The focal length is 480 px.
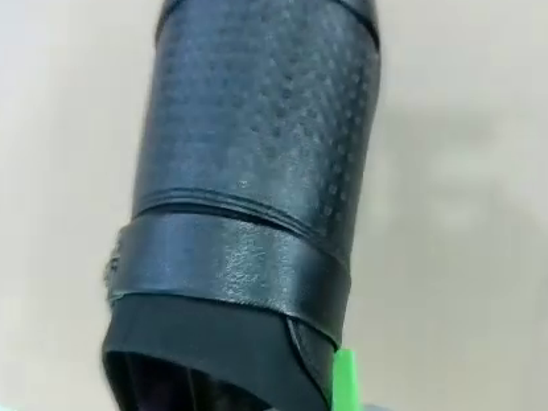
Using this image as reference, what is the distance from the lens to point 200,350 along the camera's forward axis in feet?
0.329

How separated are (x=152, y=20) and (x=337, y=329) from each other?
0.660 feet

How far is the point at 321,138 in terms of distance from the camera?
120mm

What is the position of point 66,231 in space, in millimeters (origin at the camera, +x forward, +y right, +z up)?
(267, -123, -14)

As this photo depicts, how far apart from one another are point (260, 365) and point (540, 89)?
0.204 m

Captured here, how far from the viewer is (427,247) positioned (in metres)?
0.235

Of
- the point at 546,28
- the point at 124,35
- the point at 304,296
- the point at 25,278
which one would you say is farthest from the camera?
the point at 25,278

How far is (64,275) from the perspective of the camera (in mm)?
270

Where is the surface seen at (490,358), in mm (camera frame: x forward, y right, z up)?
(235, 118, -83)

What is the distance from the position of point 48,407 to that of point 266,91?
0.283m

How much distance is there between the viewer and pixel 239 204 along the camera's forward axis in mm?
111

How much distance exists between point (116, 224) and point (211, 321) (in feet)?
0.574

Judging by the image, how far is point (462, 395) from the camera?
239mm

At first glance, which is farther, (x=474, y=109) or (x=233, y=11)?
(x=474, y=109)

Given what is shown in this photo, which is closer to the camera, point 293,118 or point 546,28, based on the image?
point 293,118

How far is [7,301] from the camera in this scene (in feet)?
0.921

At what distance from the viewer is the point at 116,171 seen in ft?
0.843

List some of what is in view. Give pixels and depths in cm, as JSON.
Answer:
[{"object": "black glossy shoe", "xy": [258, 171], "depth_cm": 11.3}]
